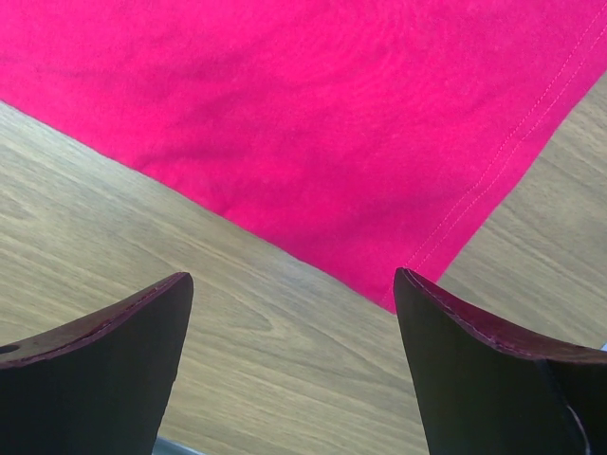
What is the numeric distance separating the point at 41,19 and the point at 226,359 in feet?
0.68

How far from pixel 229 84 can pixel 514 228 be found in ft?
0.58

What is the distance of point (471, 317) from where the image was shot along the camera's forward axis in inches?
3.66

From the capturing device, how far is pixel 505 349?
0.07 m

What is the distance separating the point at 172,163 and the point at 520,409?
0.606ft

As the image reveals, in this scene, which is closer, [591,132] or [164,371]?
[164,371]

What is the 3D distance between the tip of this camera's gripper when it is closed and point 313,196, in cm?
6.9

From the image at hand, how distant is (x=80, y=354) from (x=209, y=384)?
0.19m

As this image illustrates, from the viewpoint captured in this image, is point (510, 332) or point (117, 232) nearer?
point (510, 332)

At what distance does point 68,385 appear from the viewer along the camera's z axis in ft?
0.24

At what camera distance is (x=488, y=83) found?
0.19m

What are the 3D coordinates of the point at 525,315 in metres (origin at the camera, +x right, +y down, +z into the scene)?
(0.140, 0.054, 0.236)

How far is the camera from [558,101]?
19.3cm

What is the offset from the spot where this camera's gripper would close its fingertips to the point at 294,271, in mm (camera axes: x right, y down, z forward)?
(-1, 5, 73)

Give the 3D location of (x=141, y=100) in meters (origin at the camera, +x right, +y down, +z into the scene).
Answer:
(-0.082, -0.066, 0.187)

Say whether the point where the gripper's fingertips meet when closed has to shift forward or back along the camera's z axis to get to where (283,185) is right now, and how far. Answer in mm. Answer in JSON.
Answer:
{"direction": "forward", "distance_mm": 54}

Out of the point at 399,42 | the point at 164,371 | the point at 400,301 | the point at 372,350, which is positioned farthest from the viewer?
the point at 372,350

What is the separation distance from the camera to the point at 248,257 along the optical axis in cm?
21.8

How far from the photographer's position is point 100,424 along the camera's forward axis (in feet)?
0.27

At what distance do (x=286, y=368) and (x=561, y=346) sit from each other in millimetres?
193

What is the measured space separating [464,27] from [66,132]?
207 millimetres

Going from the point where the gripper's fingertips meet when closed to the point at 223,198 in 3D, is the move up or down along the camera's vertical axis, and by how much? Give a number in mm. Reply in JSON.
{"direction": "up", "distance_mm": 36}

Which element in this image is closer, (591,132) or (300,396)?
(591,132)

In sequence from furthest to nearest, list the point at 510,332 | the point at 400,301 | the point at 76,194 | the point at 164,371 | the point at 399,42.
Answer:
the point at 76,194 → the point at 399,42 → the point at 400,301 → the point at 164,371 → the point at 510,332

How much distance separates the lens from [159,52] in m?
0.18

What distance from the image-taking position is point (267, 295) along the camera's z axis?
22.6 centimetres

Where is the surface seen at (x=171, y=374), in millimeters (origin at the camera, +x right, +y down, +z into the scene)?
(-45, 49, 125)
